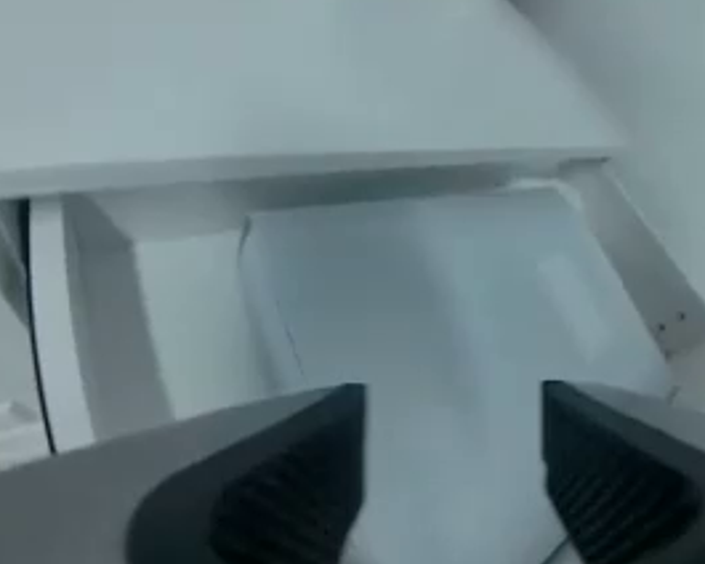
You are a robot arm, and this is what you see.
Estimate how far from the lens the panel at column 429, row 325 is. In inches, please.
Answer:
It's about 9.6 in away.
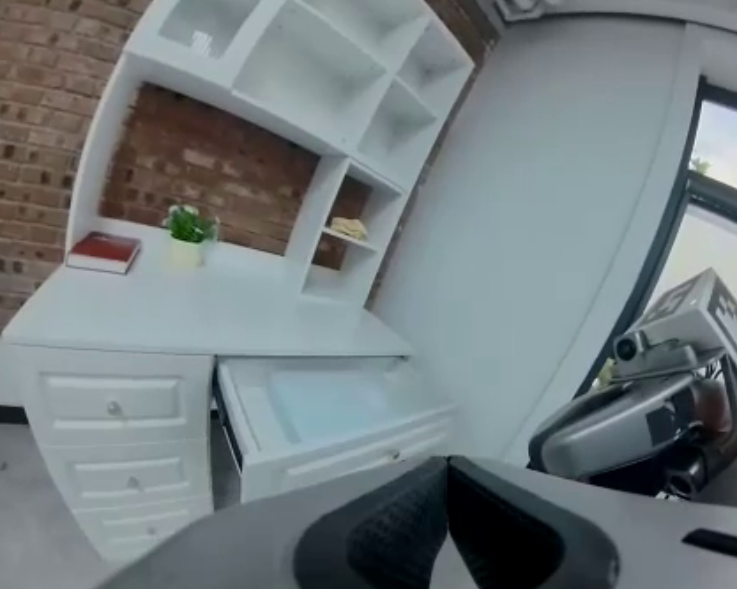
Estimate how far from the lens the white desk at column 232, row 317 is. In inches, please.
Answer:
It's about 25.7 in away.
